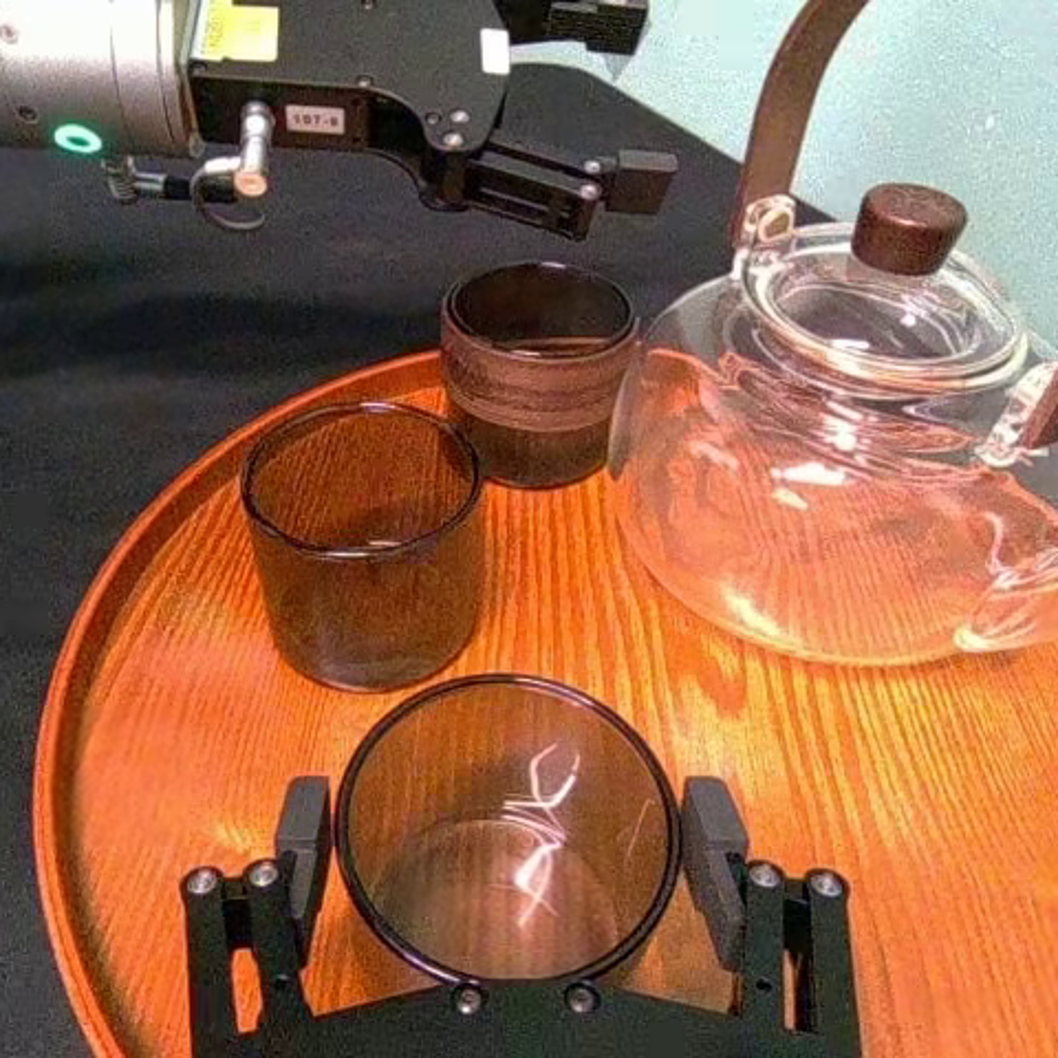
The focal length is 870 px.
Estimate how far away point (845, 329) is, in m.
0.232
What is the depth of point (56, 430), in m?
0.351
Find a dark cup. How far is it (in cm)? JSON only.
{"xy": [362, 494], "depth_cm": 28.3}
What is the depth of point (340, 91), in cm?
26.2
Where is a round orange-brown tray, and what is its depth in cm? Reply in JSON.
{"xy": [988, 794], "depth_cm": 23.2}
